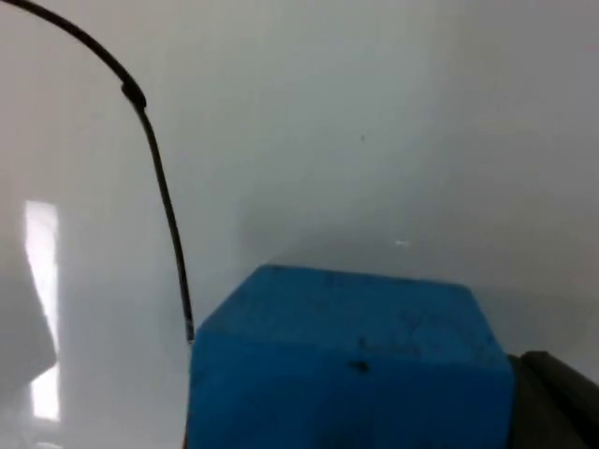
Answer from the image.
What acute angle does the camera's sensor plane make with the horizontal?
11 deg
